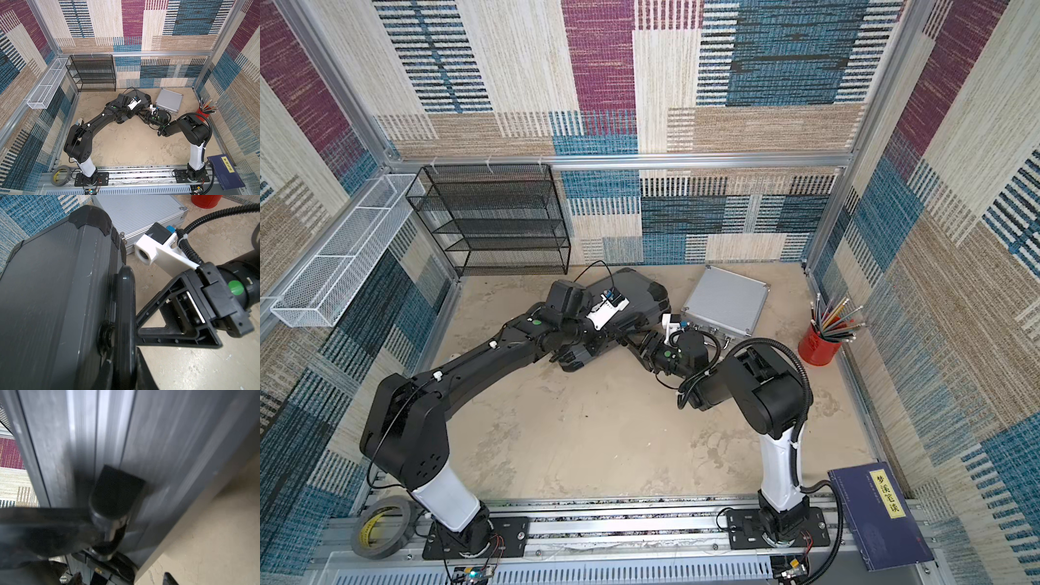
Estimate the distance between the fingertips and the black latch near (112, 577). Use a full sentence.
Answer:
Distance from the claw tips to the black latch near (112, 577) is estimated at 0.9 cm.
